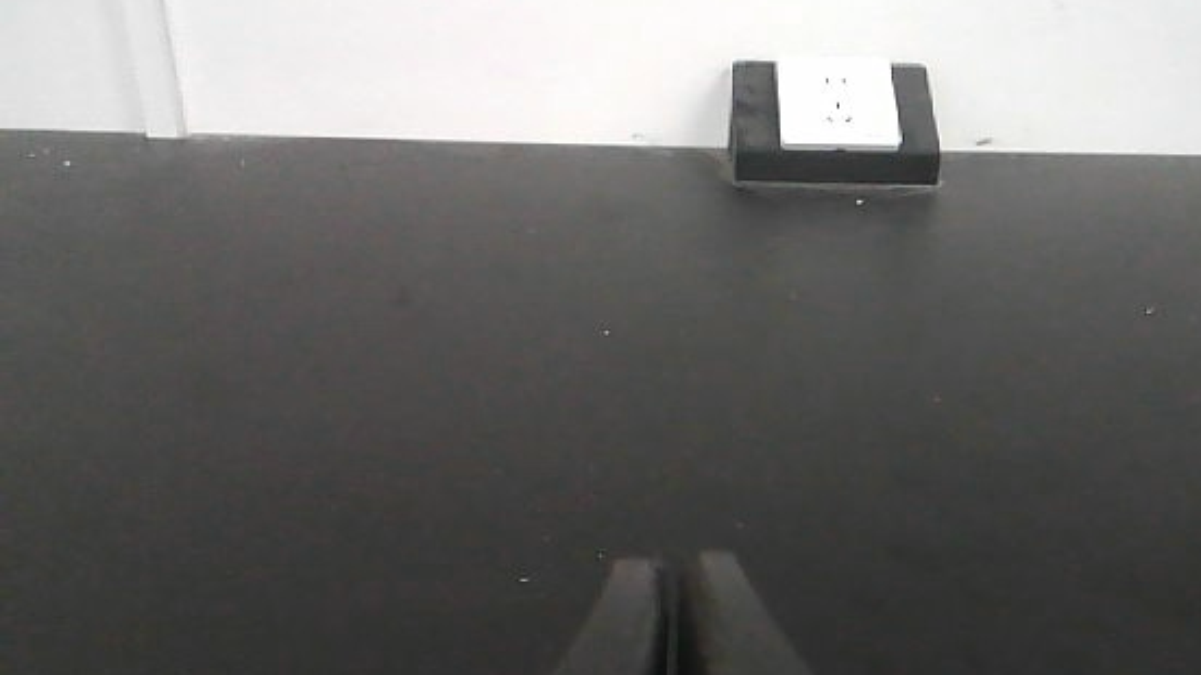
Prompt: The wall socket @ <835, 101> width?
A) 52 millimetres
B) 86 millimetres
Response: B) 86 millimetres

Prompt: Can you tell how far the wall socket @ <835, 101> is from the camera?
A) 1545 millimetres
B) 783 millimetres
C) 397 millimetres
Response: B) 783 millimetres

